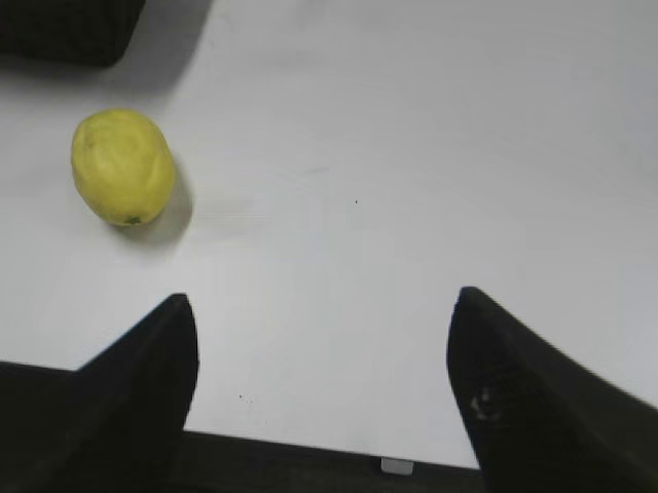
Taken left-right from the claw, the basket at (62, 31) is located 20.0 cm to the left.
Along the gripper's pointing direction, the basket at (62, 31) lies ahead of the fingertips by 33.1 cm.
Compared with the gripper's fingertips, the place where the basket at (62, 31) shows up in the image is higher.
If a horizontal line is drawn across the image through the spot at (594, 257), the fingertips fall below it.
